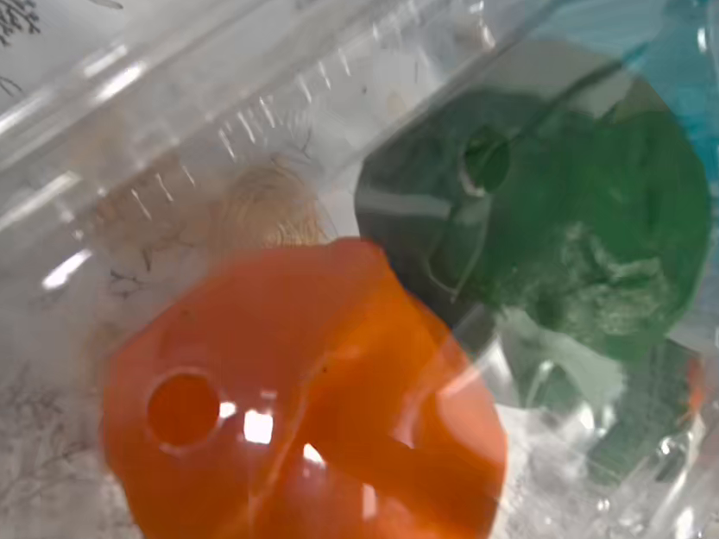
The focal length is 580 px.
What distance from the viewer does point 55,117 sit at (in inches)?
5.18

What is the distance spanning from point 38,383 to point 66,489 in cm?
2.4

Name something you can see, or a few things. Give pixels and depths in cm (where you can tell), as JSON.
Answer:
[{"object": "dark green fruit", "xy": [547, 209]}, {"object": "orange fruit", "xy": [296, 470], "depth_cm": 9.1}]

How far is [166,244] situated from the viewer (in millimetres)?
149

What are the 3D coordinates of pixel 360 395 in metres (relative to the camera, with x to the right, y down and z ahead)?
(0.000, 0.020, 0.095)

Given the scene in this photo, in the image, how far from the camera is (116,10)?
0.144m

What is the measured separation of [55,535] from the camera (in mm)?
123

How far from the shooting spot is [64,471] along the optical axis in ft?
0.412

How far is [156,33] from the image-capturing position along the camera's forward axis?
152mm

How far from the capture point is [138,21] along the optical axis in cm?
14.9

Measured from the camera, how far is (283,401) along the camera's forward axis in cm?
9.2

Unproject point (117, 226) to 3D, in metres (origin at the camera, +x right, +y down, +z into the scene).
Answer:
(-0.059, -0.010, 0.140)
